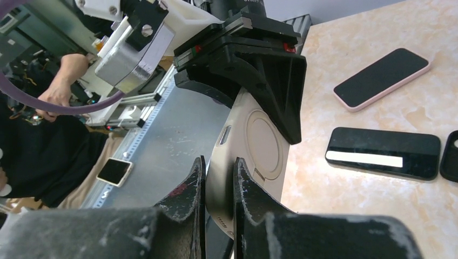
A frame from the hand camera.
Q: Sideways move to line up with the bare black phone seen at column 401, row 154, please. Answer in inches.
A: Right by 10.2in.
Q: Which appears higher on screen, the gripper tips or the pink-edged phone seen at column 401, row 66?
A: The pink-edged phone seen at column 401, row 66.
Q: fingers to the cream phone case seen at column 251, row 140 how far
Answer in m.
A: About 0.033m.
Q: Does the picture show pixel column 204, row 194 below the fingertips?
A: Yes.
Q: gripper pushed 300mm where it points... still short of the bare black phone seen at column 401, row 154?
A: No.
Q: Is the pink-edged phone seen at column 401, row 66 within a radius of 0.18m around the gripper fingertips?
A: No.
